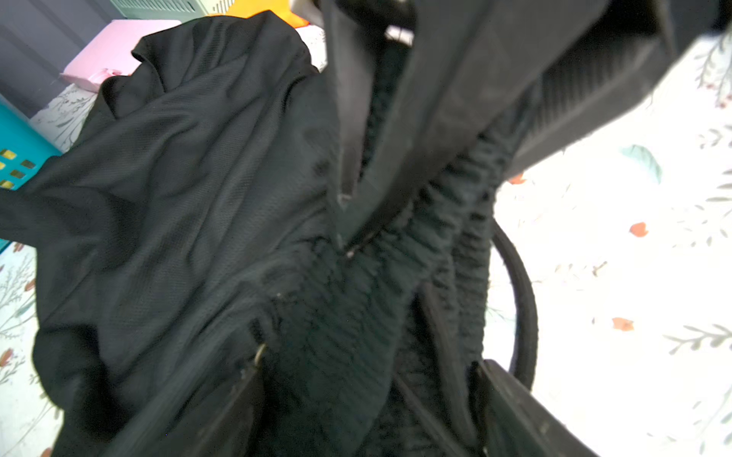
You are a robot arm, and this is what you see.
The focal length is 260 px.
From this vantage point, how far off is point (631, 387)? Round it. 0.10 metres
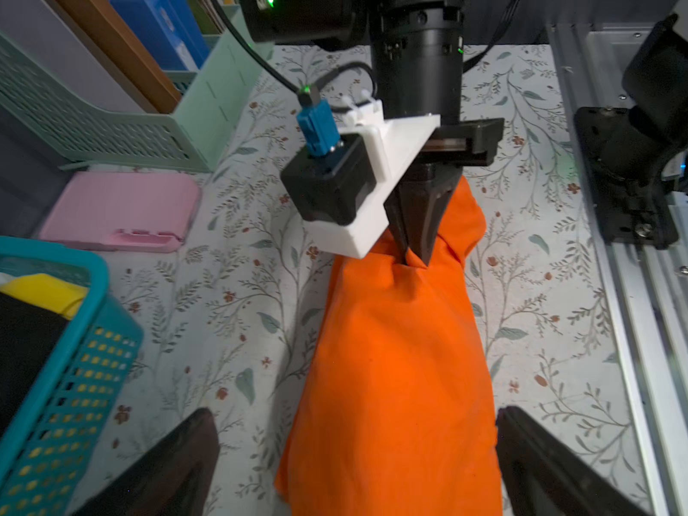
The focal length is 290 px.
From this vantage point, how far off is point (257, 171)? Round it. 0.41 metres
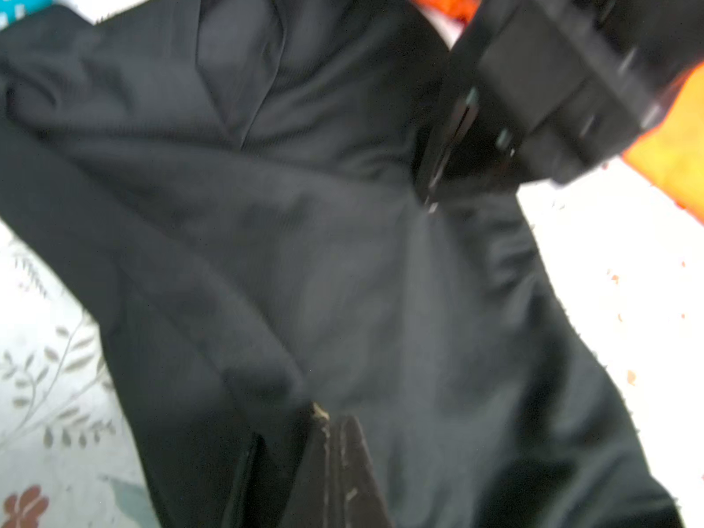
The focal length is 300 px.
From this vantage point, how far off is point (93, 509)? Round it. 0.11 metres
